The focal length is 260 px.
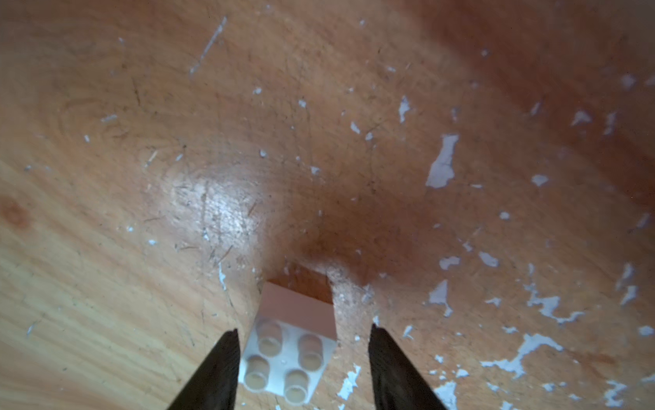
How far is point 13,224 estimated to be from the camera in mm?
98

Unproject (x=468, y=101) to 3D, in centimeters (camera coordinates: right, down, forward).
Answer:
(5.0, -3.4, 9.6)

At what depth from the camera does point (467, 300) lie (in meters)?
0.121

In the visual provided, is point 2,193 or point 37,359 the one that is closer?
point 2,193

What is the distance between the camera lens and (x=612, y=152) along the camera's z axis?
0.346 feet

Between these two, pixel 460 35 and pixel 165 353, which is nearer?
pixel 460 35

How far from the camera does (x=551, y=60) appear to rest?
94 millimetres

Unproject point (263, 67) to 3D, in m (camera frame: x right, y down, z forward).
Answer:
(-0.023, -0.045, 0.088)

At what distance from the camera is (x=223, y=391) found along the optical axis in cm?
8.0

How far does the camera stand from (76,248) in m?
0.103

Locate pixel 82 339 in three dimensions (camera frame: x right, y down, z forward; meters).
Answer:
(-0.116, 0.060, 0.116)

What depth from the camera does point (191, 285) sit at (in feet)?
0.363

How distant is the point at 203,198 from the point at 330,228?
52 mm

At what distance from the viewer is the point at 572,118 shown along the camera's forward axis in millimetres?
101

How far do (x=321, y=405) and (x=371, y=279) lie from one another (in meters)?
0.070

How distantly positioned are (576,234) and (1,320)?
255mm

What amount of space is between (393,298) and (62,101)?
0.148 m

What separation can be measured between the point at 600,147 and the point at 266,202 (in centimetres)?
12.6

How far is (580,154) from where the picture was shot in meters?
0.105

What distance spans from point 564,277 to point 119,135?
18.7 centimetres

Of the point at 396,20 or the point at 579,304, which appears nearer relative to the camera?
the point at 396,20
